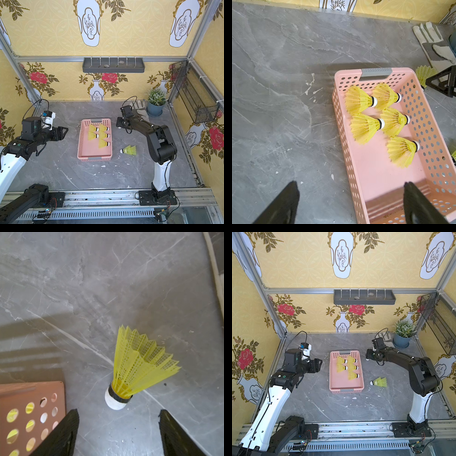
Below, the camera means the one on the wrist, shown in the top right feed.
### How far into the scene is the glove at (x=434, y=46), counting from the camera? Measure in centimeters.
I'd say 55.9 cm.

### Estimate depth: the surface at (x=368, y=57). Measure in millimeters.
It's 460 mm away.

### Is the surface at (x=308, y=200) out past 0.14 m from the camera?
Yes.

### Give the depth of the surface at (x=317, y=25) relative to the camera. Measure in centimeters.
Looks like 44.7 cm.

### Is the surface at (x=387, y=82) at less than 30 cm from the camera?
No.

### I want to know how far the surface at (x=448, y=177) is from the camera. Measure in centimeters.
Around 32.2 cm.

